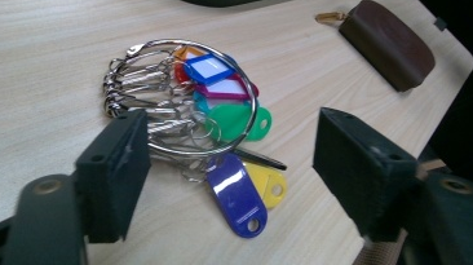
the coloured key tag near [241, 203] width - 2.1 cm
straight-line distance the brown pouch near [375, 31] to the coloured key tag near [241, 203] - 24.9 cm
the brown pouch near [375, 31]-the blue tag near [206, 69] closer to camera - the blue tag
est. length of the coloured key tag near [241, 203] - 4.6 cm
the coloured key tag near [241, 203] z distance from camera - 14.5 cm
